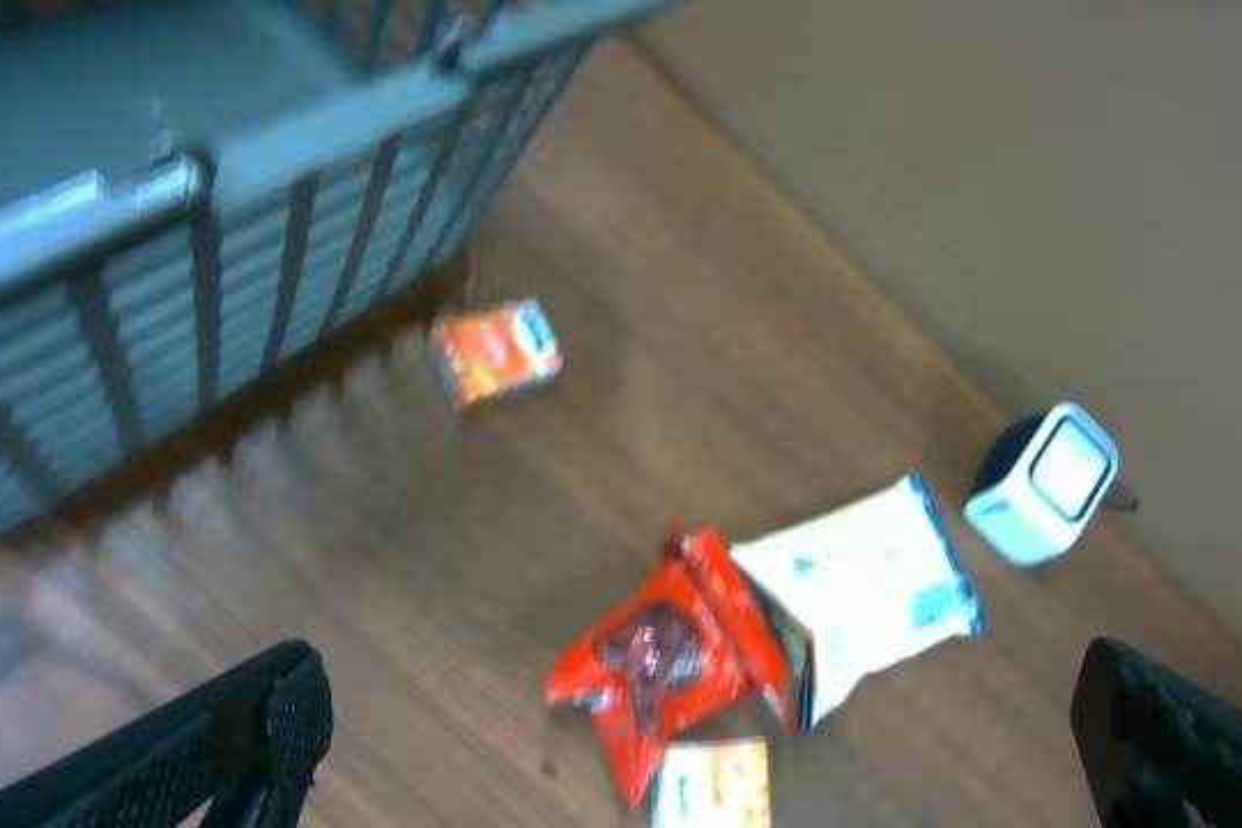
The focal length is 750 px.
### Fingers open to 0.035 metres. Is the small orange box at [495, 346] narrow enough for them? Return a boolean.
False

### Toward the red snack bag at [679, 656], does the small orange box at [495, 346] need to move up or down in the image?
Down

